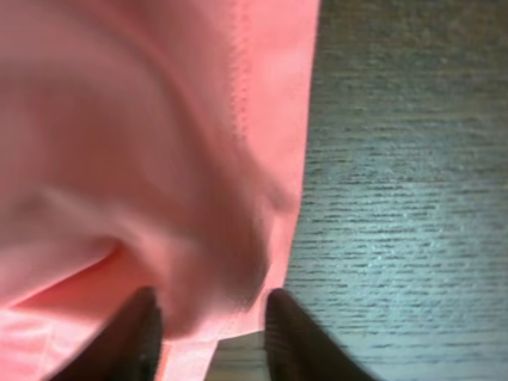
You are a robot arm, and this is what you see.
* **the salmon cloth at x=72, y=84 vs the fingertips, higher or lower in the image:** higher
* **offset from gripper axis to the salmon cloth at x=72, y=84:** 3.3 centimeters left, then 5.0 centimeters up
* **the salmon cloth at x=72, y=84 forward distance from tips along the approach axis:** 1.9 centimeters
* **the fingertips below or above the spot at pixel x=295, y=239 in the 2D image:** below
